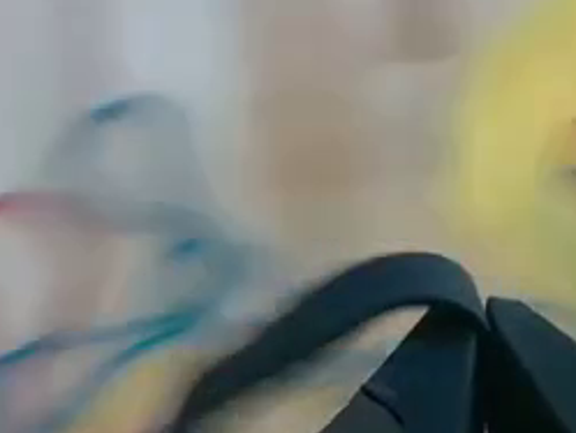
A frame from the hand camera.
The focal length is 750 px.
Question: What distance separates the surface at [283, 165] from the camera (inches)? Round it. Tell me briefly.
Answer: 10 inches or so.

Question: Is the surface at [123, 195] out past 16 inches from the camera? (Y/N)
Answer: N

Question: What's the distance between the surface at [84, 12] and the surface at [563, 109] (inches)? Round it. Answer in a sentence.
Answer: It comes to 7 inches.

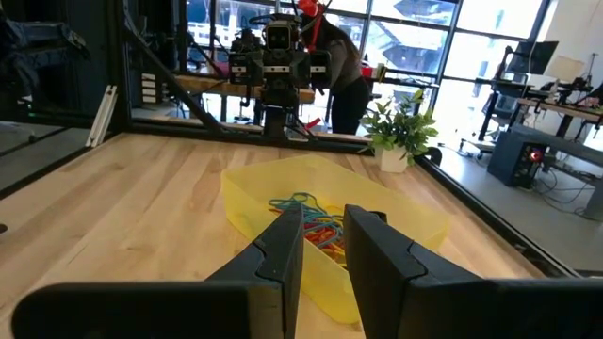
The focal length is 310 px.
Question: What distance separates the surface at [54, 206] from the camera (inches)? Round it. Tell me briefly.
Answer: 16 inches or so.

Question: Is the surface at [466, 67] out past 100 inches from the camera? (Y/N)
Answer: Y

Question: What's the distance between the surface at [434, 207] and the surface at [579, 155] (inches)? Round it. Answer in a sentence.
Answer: It comes to 133 inches.

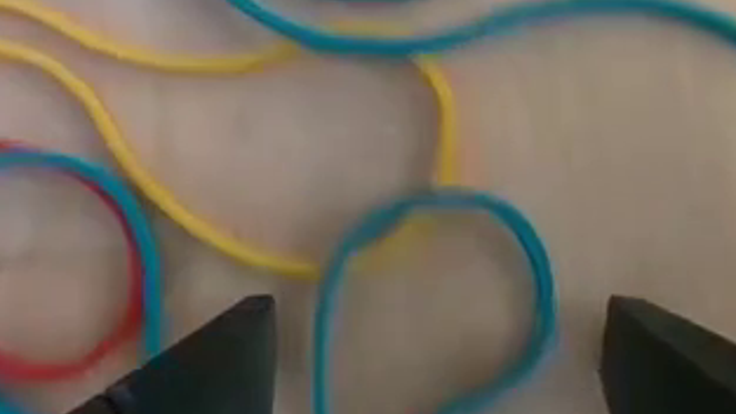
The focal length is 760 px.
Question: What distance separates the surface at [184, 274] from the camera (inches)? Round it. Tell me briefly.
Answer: 4 inches or so.

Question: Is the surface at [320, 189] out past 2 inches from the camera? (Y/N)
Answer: Y

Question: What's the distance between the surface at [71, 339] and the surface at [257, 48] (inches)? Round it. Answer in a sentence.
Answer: It comes to 2 inches.

